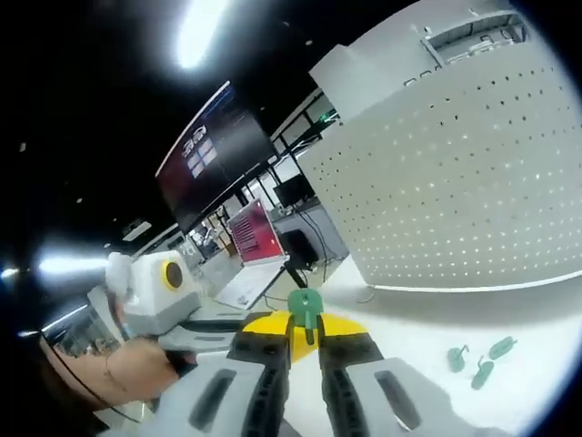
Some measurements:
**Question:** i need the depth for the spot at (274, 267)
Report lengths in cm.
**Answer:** About 69.9 cm.

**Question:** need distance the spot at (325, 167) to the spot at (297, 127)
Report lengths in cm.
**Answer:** Close to 436.1 cm.

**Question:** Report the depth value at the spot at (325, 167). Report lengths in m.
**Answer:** 0.366 m from the camera.

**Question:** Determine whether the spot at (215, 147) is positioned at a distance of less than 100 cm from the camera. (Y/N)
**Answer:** Y

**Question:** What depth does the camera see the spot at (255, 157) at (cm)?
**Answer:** Roughly 56.5 cm.

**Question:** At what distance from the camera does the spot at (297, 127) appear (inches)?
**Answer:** Estimated at 163.1 in.

